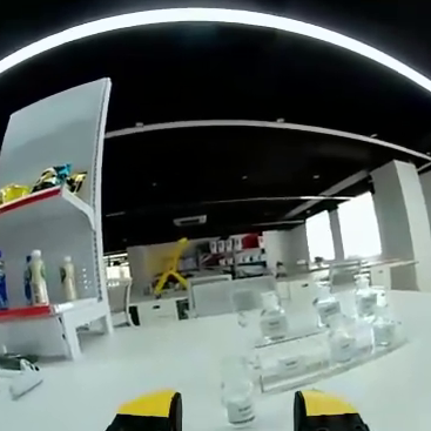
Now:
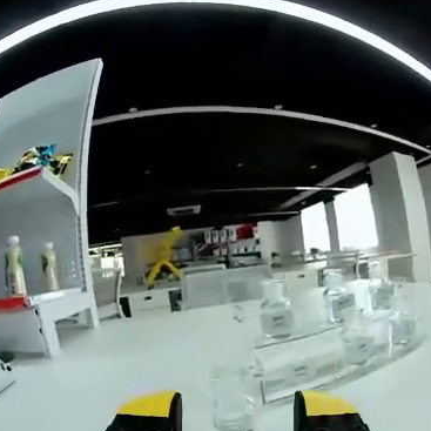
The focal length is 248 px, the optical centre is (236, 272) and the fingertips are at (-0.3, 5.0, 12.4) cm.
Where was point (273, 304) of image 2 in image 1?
[270, 312]
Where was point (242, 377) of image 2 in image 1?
[245, 366]
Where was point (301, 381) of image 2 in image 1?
[292, 374]
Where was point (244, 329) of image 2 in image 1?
[247, 332]
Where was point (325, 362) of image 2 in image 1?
[314, 360]
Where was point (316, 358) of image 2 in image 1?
[306, 357]
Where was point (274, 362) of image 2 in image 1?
[270, 360]
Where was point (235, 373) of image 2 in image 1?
[240, 363]
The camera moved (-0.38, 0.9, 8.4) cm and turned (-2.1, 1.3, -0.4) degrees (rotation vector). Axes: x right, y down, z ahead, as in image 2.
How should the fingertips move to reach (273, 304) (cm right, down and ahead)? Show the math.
In image 1: (270, 312)
Lens distortion: small
Without the rotation = (270, 312) rotated by (2.1, -1.3, 0.4) degrees = (264, 303)
Parallax in x = 264 − 273 = -9 px, too small to triangulate
Depth ≈ 35.7 cm
Right of the camera ≈ 5.3 cm
Down from the camera ≈ 4.8 cm
Offset = (right, down, depth) − fingertips = (5.3, 4.8, 35.7) − (-0.3, 5.0, 12.4) = (5.6, -0.2, 23.3) cm
Between the fingers? no
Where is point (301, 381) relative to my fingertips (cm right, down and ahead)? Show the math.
In image 1: (292, 374)
Lens distortion: large, but it mostly cancels out here
Without the rotation = (292, 374) rotated by (2.1, -1.3, 0.4) degrees = (285, 363)
Parallax in y = 363 − 381 = -18 px
Pixels from centre = 363 − 272 = 91 px
Depth = (focal length × move down − pixels from centre × move ahead) ÷ parallax = (248 × 0.9 − 91 × 8.4) ÷ (-18) = (223.2 − 764.4) ÷ (-18) = -541.2 ÷ (-18) = 30.1 cm
Right of the camera ≈ 8.6 cm
Down from the camera ≈ 14.6 cm
Offset = (right, down, depth) − fingertips = (8.6, 14.6, 30.1) − (-0.3, 5.0, 12.4) = (8.9, 9.6, 17.7) cm
Between the fingers? no
